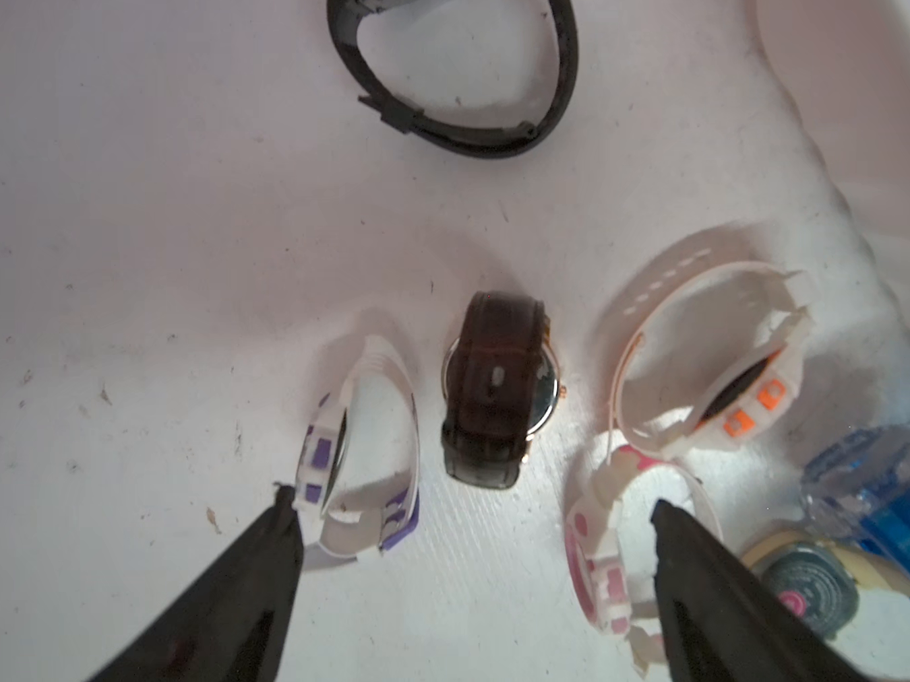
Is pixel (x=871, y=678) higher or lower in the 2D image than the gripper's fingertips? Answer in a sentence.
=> In the 2D image, pixel (x=871, y=678) appears lower than the gripper's fingertips.
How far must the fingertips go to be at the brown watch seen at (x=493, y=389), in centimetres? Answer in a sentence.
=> The gap from the gripper tips to the brown watch seen at (x=493, y=389) is around 3 centimetres.
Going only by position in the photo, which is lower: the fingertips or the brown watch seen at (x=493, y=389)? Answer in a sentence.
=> The fingertips are lower in the photo.
